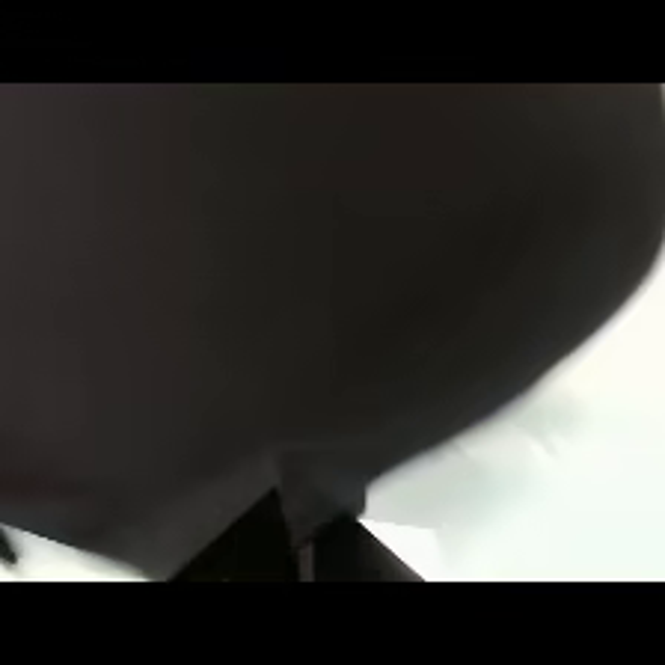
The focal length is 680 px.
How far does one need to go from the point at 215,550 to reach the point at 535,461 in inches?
5.09

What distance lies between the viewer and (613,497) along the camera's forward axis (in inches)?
8.48

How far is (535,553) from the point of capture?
9.42 inches

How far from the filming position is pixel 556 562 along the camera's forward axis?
0.24 meters

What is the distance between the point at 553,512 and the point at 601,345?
0.202ft

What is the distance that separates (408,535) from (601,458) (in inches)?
3.32

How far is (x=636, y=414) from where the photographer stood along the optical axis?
0.20 metres

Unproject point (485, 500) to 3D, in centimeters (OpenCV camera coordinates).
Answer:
(7.0, 4.7, 24.3)

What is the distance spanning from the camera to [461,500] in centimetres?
24.8

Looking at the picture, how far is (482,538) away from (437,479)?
0.088 feet

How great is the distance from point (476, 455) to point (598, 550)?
0.159 ft

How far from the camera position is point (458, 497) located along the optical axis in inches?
9.78

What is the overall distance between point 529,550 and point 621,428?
0.06 metres

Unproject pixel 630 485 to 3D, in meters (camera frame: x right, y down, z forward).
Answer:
(0.106, 0.036, 0.211)

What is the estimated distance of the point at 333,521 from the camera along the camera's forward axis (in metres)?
0.16

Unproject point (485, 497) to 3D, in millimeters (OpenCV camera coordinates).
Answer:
(70, 46, 242)

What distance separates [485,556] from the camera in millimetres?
252

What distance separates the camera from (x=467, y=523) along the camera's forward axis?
0.25m
